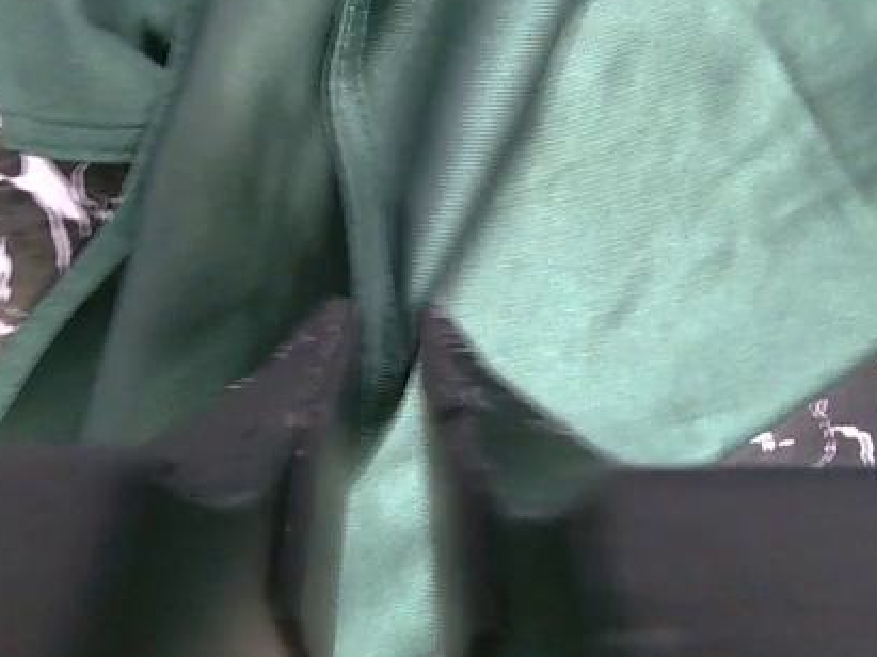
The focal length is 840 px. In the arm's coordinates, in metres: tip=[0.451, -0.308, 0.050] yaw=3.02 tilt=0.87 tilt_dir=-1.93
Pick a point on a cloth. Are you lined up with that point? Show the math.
Cloth: at (630, 30)
Going straight down, the gripper lands at: (375, 315)
Gap right in the image ~ 0.060 m
Gap up in the image ~ 0.060 m
Image right, in the arm's axes = (cos(yaw), sin(yaw)) = (cos(3.02), sin(3.02)) = (-0.993, 0.121)
Image up, in the arm's axes = (-sin(yaw), cos(yaw)) = (-0.121, -0.993)
Move = gap right * image right + gap up * image up = 0.060 * (-0.993, 0.121) + 0.060 * (-0.121, -0.993) = (-0.067, -0.052) m
Target = tip + move = (0.451, -0.308) + (-0.067, -0.052) = (0.384, -0.360) m
Distance to move = sqrt((-0.067)**2 + (-0.052)**2) = 0.085 m
Lined up (within 0.02 m)? 0.085 >= 0.02, so no
